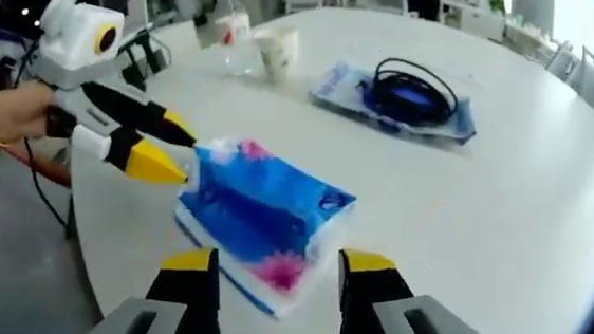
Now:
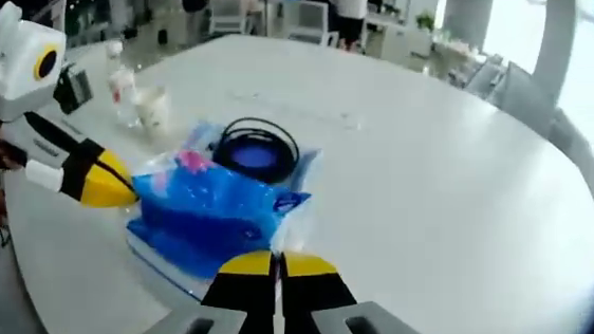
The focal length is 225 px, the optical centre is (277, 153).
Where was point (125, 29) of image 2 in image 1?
[194, 16]
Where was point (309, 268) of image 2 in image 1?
on the gripper
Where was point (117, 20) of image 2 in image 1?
[185, 9]
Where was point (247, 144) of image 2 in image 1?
[400, 85]
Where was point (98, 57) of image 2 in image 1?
[174, 37]
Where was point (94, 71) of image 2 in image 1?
[170, 50]
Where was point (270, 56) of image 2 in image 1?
[372, 23]
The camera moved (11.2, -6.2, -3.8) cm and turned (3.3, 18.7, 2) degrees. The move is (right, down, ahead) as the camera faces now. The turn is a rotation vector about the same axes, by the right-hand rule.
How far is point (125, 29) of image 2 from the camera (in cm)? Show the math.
In image 1: (194, 16)
Lens distortion: too large to triangulate
Depth ≈ 317.0 cm
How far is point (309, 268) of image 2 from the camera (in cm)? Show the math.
In image 1: it moves with the camera, so can't triangulate
Depth ≈ 8.8 cm
